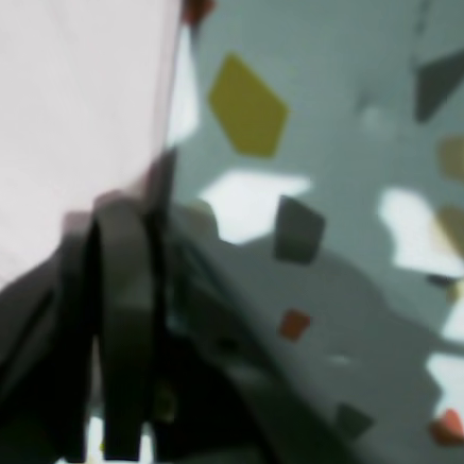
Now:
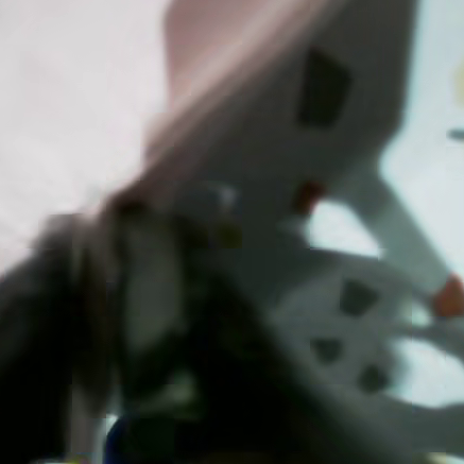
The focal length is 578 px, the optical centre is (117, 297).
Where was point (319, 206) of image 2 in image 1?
[306, 334]
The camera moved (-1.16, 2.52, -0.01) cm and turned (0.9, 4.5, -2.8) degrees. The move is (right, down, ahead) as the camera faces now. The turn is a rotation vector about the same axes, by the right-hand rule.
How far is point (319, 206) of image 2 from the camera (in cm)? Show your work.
Match in image 1: (306, 334)
Lens distortion: small
Corrected for the turn = (306, 334) rotated by (-0.9, -4.5, 2.8) degrees = (255, 350)
Parallax in y = 350 - 206 = 144 px
Pixels from centre = 350 - 297 = 53 px
Depth = (focal length * move down - pixels from centre * move ahead) / parallax = (578 * 2.52 - 53 * (-0.01)) / 144 = (1456.56 - (-0.53)) / 144 = 1457.09 / 144 = 10.1 cm
